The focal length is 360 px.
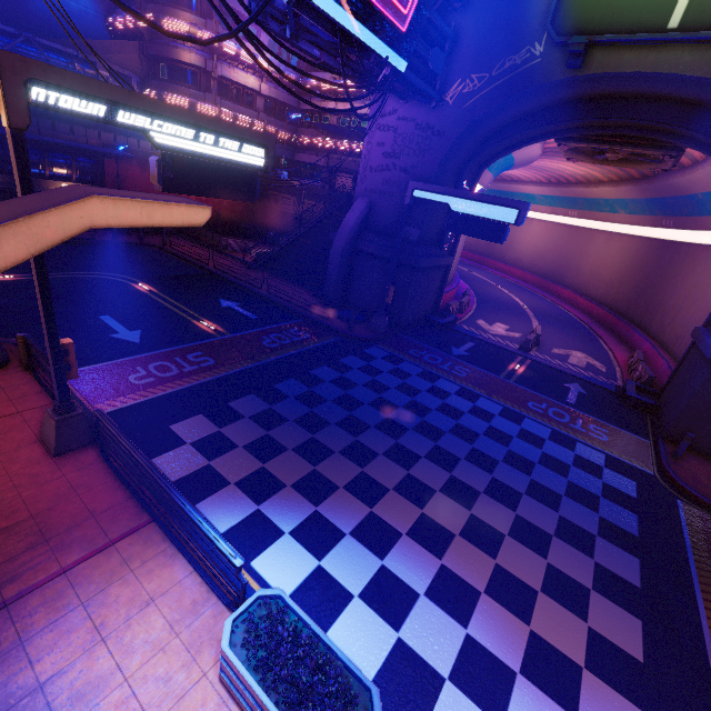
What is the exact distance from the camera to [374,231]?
2000cm

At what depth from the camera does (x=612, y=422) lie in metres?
14.9

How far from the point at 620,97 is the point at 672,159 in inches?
214

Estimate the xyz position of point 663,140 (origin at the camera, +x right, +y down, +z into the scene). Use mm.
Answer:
(13855, -9661, 15977)

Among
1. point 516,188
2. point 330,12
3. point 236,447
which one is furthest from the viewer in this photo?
point 516,188

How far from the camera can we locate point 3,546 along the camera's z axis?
5941mm

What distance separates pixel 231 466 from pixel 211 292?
13566mm

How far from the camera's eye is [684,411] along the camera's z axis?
13500mm

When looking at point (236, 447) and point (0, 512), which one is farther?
point (236, 447)

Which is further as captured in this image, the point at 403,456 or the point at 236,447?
the point at 403,456

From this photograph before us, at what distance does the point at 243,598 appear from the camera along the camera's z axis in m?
5.41

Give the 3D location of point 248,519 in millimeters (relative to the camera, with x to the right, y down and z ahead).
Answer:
(-2261, 3455, 7496)

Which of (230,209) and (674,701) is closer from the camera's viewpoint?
(674,701)

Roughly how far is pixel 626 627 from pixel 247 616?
7302 mm

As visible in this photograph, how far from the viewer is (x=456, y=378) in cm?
1584

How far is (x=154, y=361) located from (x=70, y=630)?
28.2 ft

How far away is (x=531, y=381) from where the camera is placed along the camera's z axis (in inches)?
676

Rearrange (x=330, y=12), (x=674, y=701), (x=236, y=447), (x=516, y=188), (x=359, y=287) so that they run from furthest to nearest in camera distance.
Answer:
(x=516, y=188) → (x=359, y=287) → (x=330, y=12) → (x=236, y=447) → (x=674, y=701)

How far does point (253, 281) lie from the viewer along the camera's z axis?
22562 millimetres

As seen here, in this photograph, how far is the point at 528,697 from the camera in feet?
18.4

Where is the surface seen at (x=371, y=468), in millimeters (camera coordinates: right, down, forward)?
(435, 3048, 9609)

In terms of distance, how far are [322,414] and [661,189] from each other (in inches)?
1159

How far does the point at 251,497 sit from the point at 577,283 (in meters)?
41.2
